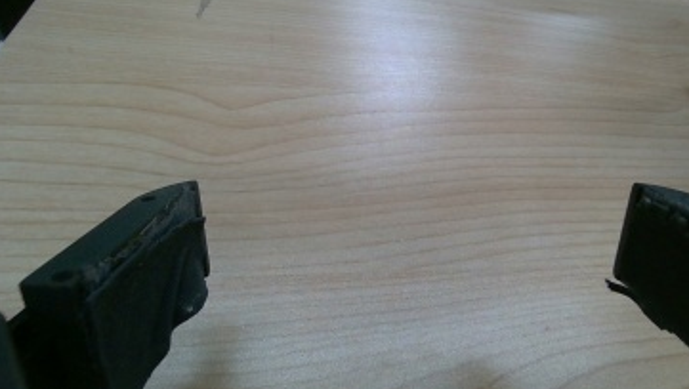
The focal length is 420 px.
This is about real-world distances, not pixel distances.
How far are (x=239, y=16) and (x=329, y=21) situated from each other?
0.146 ft

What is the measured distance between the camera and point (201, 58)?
18.1 cm

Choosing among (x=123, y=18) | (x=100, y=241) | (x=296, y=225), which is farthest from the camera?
(x=123, y=18)

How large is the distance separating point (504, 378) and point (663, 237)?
0.194 ft

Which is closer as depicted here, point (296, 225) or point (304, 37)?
point (296, 225)

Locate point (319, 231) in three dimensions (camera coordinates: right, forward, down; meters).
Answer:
(-0.008, 0.132, 0.012)

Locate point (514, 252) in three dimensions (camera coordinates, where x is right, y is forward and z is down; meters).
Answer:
(0.057, 0.135, 0.019)

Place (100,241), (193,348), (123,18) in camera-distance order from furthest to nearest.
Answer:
(123,18), (193,348), (100,241)

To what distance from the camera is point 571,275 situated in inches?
5.20

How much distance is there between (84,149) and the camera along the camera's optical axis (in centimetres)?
14.3

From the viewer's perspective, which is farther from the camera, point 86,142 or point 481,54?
point 481,54

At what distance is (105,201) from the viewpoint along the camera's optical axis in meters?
0.131

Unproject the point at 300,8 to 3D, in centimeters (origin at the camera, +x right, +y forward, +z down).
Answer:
(-2.3, 21.8, -9.8)

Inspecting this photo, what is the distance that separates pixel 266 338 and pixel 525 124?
5.53 inches

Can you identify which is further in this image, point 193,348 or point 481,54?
point 481,54

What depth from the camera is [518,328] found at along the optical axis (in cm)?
11.9

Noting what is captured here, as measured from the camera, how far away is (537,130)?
17.8 cm

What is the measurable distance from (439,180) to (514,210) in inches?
1.14

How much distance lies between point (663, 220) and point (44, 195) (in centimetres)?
15.9

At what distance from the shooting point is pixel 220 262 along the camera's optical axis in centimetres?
12.2

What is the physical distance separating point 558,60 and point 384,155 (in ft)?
0.435

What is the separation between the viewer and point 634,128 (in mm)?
188

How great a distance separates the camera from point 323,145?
0.156 meters
